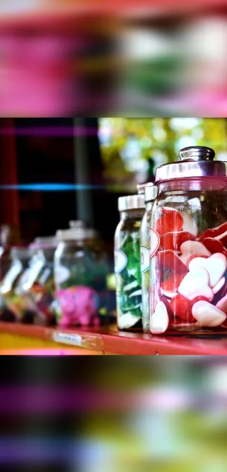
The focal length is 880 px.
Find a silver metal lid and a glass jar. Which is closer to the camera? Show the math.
Silver metal lid: at (76, 234), depth ≈ 178.1 cm
Glass jar: at (146, 252), depth ≈ 122.5 cm
Comparison: 122.5 < 178.1
Closer: glass jar
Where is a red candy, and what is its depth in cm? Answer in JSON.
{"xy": [175, 239], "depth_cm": 108.4}
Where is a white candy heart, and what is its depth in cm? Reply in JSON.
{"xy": [196, 284], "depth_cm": 105.7}
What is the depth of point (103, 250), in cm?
183.7
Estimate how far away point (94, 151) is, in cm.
227.9
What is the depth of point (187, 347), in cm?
98.8
